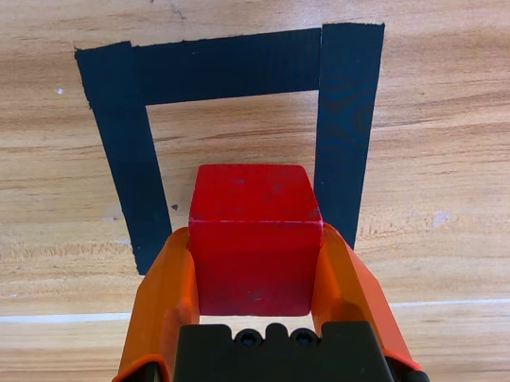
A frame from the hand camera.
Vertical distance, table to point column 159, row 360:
8.4 cm
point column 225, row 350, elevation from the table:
8.9 cm
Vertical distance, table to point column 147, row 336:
7.8 cm
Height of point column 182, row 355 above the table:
9.0 cm
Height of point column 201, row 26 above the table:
0.0 cm
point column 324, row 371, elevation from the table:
9.3 cm
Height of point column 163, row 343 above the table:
8.0 cm
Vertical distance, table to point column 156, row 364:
8.5 cm
